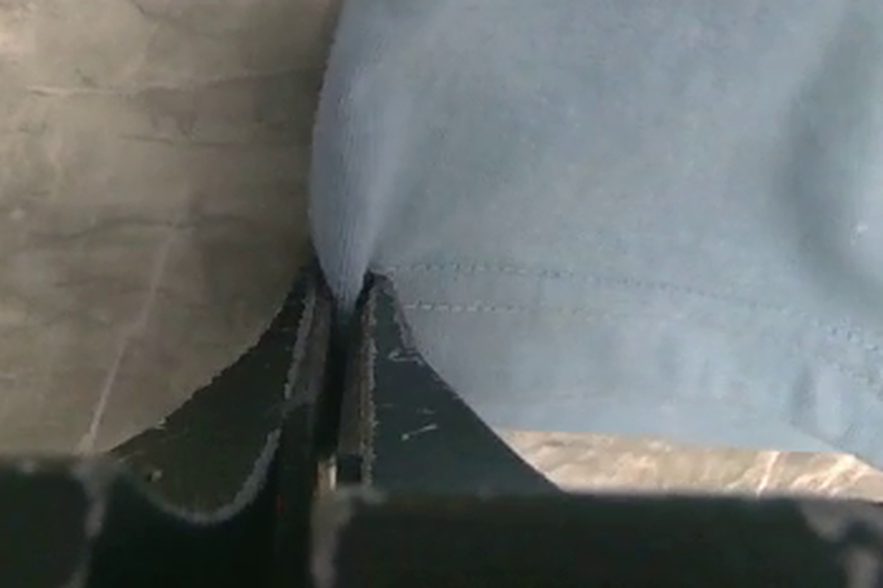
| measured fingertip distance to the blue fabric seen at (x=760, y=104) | 0.071 meters |
